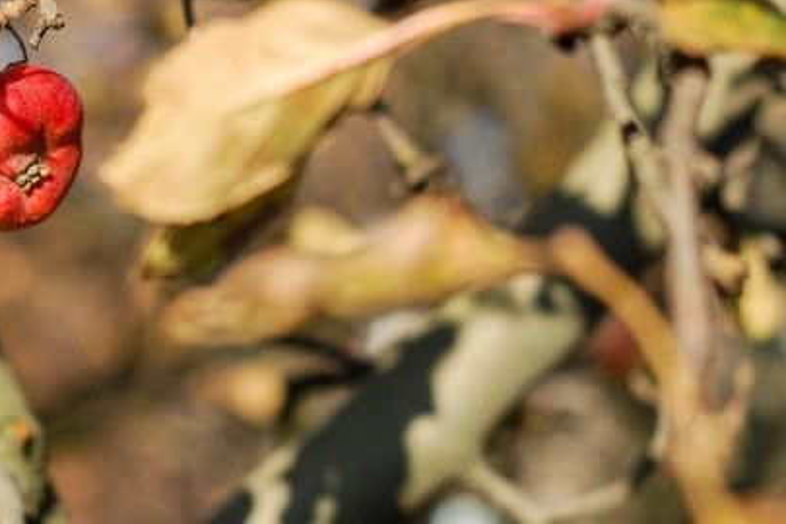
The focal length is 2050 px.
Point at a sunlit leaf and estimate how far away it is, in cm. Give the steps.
Position in the image: (350, 274)
Endpoints: (163, 317), (540, 247)
Span in pixels = sqrt((540 - 163)^2 + (317 - 247)^2) = 383 px
Actual span: about 7.2 cm
Distance from the camera = focal length * actual span / span in pixels = 2050 * 7.2 / 383 = 38.5 cm
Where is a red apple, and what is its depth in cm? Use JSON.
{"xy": [0, 146], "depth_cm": 34.8}
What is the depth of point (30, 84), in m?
0.354
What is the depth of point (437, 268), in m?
0.376
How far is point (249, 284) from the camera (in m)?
0.401
